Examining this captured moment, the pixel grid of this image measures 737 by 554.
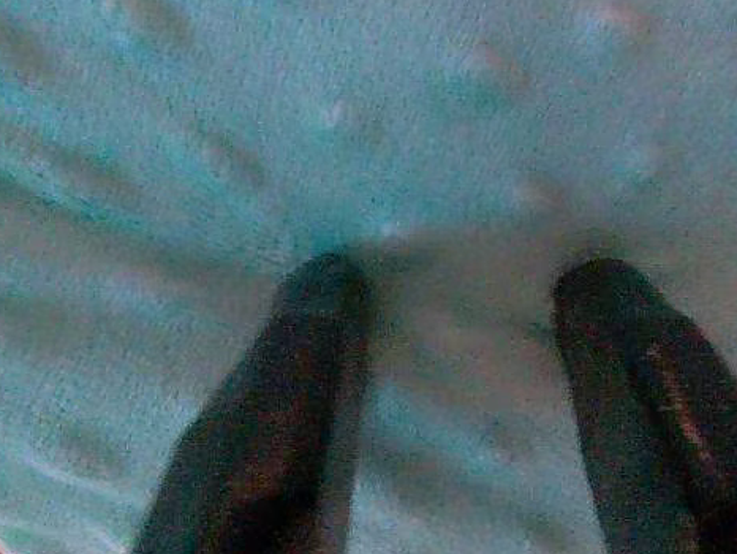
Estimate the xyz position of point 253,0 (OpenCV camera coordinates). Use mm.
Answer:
(-15, -37, 84)

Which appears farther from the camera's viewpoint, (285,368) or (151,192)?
(151,192)

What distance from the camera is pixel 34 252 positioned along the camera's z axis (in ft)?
0.304

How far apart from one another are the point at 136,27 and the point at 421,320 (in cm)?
5.9

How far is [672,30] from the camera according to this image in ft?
0.281

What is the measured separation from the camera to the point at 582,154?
9.2cm

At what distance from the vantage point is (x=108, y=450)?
0.101 meters

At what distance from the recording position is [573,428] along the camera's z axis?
0.101 metres

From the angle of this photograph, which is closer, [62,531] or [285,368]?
[285,368]

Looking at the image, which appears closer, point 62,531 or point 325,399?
point 325,399

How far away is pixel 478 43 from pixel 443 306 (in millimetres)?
41

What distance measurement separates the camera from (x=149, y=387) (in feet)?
0.326

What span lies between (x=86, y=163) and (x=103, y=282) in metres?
0.017

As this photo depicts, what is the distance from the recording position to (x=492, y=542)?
0.104 meters

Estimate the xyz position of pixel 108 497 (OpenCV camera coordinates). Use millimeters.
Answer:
(-41, 35, 106)

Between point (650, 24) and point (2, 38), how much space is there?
0.291 feet

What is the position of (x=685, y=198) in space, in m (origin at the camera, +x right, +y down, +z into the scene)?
(0.049, -0.012, 0.094)

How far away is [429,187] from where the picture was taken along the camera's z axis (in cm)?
9.4

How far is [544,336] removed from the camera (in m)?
0.104

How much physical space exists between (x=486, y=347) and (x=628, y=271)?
26 millimetres

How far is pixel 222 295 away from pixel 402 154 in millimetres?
36
